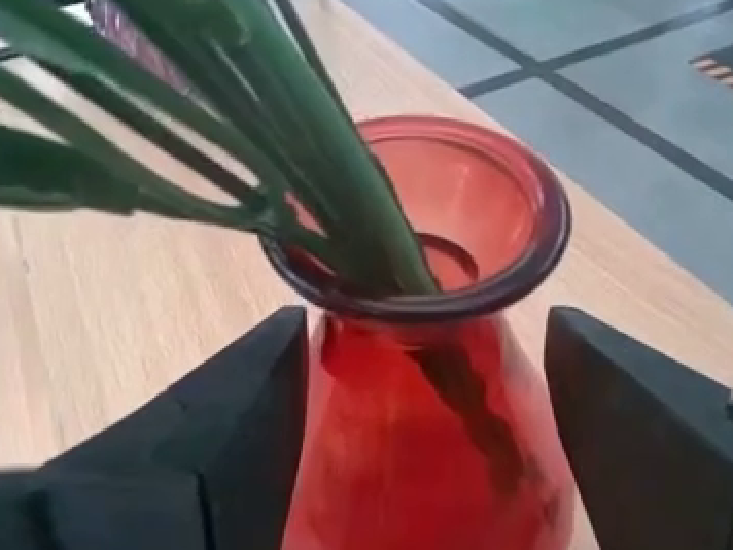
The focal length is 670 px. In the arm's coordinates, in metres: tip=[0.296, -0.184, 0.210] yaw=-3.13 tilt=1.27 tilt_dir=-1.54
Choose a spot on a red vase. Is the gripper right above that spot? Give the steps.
Red vase: pixel (427, 394)
Spot straight below the gripper: (431, 352)
Offset right in the picture ≈ -0.001 m
Offset up in the picture ≈ -0.006 m
Picture right, in the arm's axes = (cos(yaw), sin(yaw)) = (cos(-3.13), sin(-3.13)) = (-1.000, -0.012)
Picture up, in the arm's axes = (-sin(yaw), cos(yaw)) = (0.012, -1.000)
Move = offset right · picture right + offset up · picture up = -0.001 · (-1.000, -0.012) + (-0.006) · (0.012, -1.000) = (0.001, 0.006) m
Goal = tip + move = (0.296, -0.184) + (0.001, 0.006) = (0.297, -0.178) m
Length of the move = √(0.001² + 0.006²) = 0.006 m
Lined up (within 0.02 m)? 0.006 < 0.02, so yes
